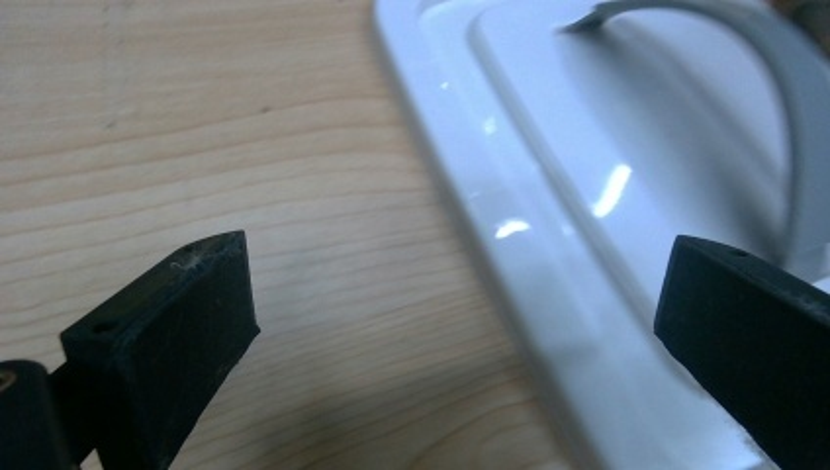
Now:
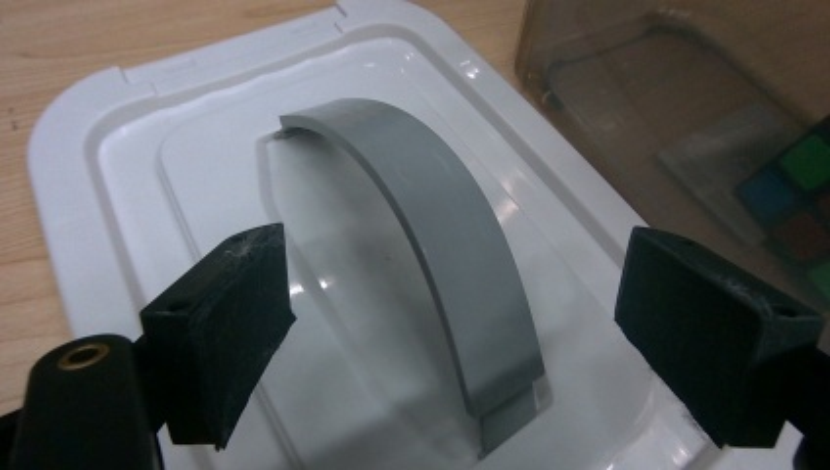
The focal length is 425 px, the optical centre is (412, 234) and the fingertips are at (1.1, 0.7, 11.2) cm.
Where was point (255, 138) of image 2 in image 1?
[551, 27]
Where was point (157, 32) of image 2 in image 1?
out of view
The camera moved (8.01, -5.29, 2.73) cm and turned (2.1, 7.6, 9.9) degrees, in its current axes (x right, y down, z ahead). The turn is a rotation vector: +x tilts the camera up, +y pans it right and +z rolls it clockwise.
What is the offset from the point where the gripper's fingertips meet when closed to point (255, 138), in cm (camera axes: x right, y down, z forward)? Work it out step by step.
Match in image 1: (551, 27)
Lens distortion: small
Corrected for the turn = (551, 27) rotated by (-2.1, -7.6, -9.9) degrees = (455, 36)
Parallax in x = 455 - 255 = 200 px
Pixels from centre = 455 - 412 = 43 px
Depth = (focal length · move right - pixels from centre · move ahead) / parallax = (425 · 8.01 - 43 · 2.73) / 200 = (3404.25 - 117.39) / 200 = 3286.86 / 200 = 16.4 cm
Right of the camera = (x - centre x) · depth / focal length = (255 - 412) · 16.4 / 425 = -6.1 cm
Down from the camera = (y - centre y) · depth / focal length = (138 - 234) · 16.4 / 425 = -3.7 cm
From the fingertips = (right, down, depth) - fingertips = (-6.1, -3.7, 16.4) - (1.1, 0.7, 11.2) = (-7.2, -4.4, 5.2) cm
Would the fingertips close on that exact spot? no
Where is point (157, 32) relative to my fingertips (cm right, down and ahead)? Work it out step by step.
Match in image 1: out of view, so can't triangulate
Depth by eye ≈ 18.8 cm
Right of the camera = (x - centre x) · depth / focal length = (157 - 412) · 18.8 / 425 = -11.3 cm
Down from the camera = (y - centre y) · depth / focal length = (32 - 234) · 18.8 / 425 = -8.9 cm
From the fingertips = (right, down, depth) - fingertips = (-11.3, -8.9, 18.8) - (1.1, 0.7, 11.2) = (-12.4, -9.6, 7.6) cm
Would the fingertips close on that exact spot? no
